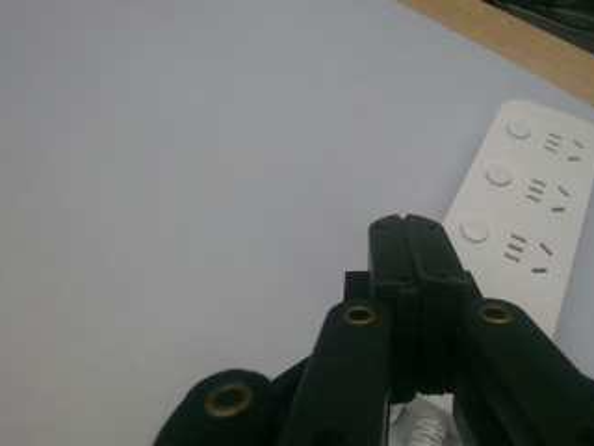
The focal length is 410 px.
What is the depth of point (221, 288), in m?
0.217
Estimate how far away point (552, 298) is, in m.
0.188
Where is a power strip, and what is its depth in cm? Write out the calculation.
Location: (515, 220)
Edge pixels: (458, 197), (580, 229)
Apparent size = √((580 − 458)² + (229 − 197)²) = 126 px
Real size ≈ 6.5 cm
Depth = focal length × real size / apparent size = 410 × 6.5 / 126 = 21.2 cm
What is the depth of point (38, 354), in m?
0.196
